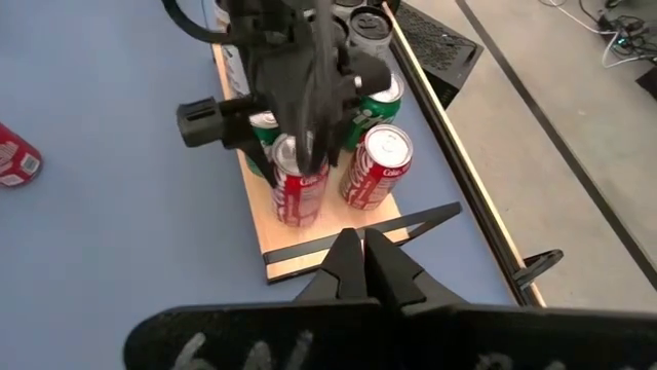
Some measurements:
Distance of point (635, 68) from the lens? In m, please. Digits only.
2.100

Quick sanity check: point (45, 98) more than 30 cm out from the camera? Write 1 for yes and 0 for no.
1

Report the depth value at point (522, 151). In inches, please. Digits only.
65.5

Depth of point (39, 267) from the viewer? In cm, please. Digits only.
40.4

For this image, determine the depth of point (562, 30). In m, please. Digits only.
2.169

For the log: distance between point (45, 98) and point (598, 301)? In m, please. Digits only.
1.849

